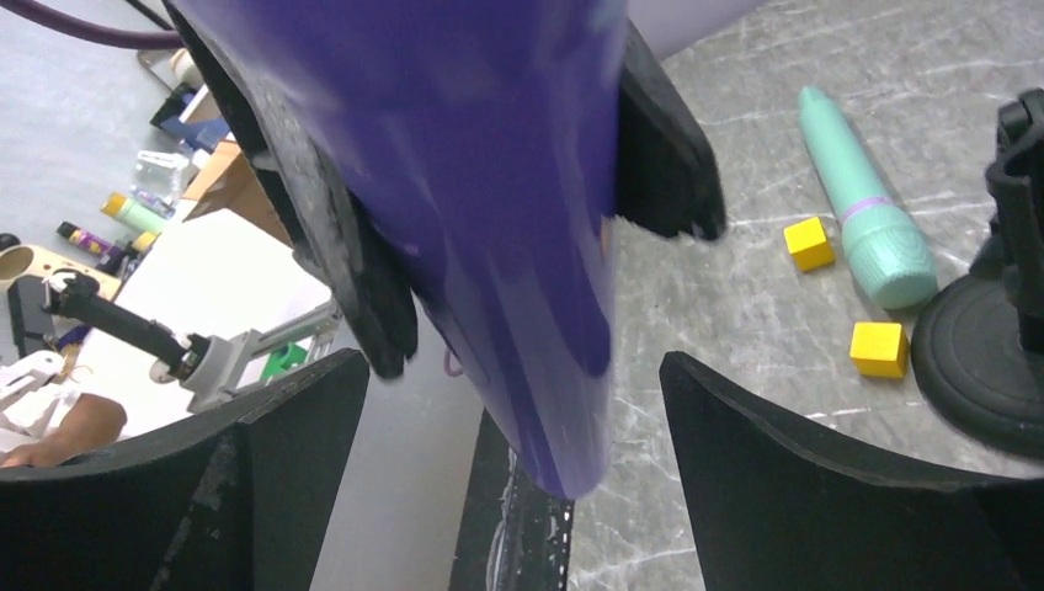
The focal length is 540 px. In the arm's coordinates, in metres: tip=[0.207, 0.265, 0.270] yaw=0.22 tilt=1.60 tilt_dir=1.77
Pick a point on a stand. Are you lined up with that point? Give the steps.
Stand: pixel (976, 351)
Where the gripper would land, going straight down: (801, 570)
Gap right in the picture ≈ 0.128 m
Gap up in the picture ≈ 0.087 m
Picture right, in the arm's axes = (cos(yaw), sin(yaw)) = (cos(0.22), sin(0.22)) = (0.976, 0.218)
Picture up, in the arm's axes = (-sin(yaw), cos(yaw)) = (-0.218, 0.976)
Move = gap right × picture right + gap up × picture up = 0.128 × (0.976, 0.218) + 0.087 × (-0.218, 0.976) = (0.106, 0.113) m
Target = tip + move = (0.207, 0.265) + (0.106, 0.113) = (0.313, 0.378) m
Length of the move = √(0.106² + 0.113²) = 0.155 m
Lined up (within 0.02 m)? 0.155 ≥ 0.02, so no
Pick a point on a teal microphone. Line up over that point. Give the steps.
Teal microphone: pixel (882, 239)
Where the gripper would land, going straight down: (801, 570)
Gap right in the picture ≈ 0.116 m
Gap up in the picture ≈ 0.164 m
Picture right, in the arm's axes = (cos(yaw), sin(yaw)) = (cos(0.22), sin(0.22)) = (0.976, 0.218)
Picture up, in the arm's axes = (-sin(yaw), cos(yaw)) = (-0.218, 0.976)
Move = gap right × picture right + gap up × picture up = 0.116 × (0.976, 0.218) + 0.164 × (-0.218, 0.976) = (0.077, 0.185) m
Target = tip + move = (0.207, 0.265) + (0.077, 0.185) = (0.284, 0.450) m
Length of the move = √(0.077² + 0.185²) = 0.200 m
Lined up already (within 0.02 m)? 0.200 ≥ 0.02, so no
